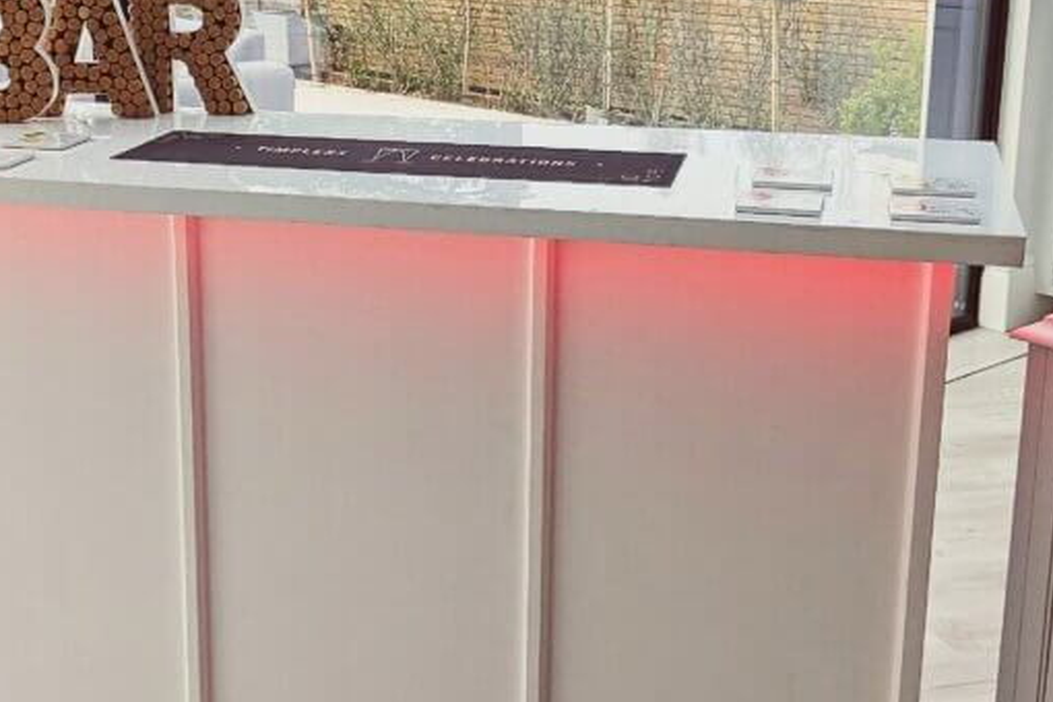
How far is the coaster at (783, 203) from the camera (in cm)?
207.0
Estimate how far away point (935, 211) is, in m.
2.029
